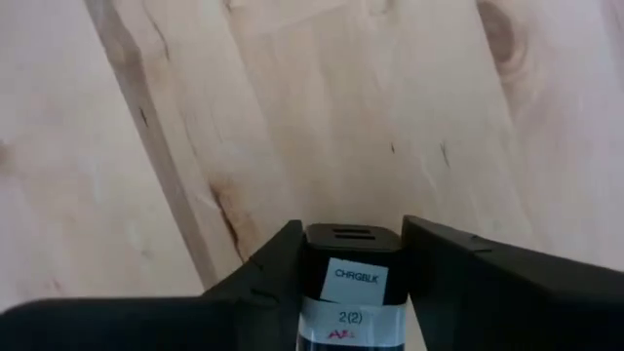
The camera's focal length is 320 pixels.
(1) Tell me how far into the scene the pale wooden desk at 292,107 sits, measured from the camera. I need it in cm.
Solution: 11.3 cm
(2) Distance between the spot at 316,70 and the pale wooden desk at 292,107 please
I need it in cm.
Solution: 1.6 cm
(3) How far is the white label at 351,278 from me, looking through this camera? I need it in cm.
Solution: 8.2 cm
(4) Which is closer: the spot at 446,234, the spot at 255,141?
Solution: the spot at 446,234
(5) How far does the camera sit from the spot at 515,93? I need it in cm.
Solution: 11.7 cm
